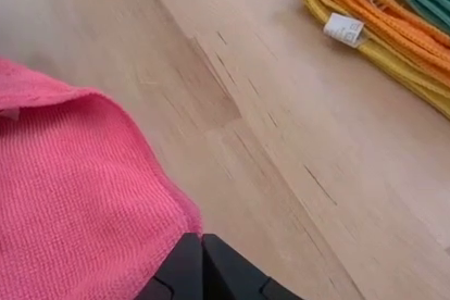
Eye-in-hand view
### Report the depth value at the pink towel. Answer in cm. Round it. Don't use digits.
sixteen centimetres

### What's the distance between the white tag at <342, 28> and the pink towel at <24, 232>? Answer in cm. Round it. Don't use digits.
twenty-one centimetres

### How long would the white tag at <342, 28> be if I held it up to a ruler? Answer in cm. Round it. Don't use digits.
two centimetres

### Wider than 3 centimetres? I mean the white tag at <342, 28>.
no

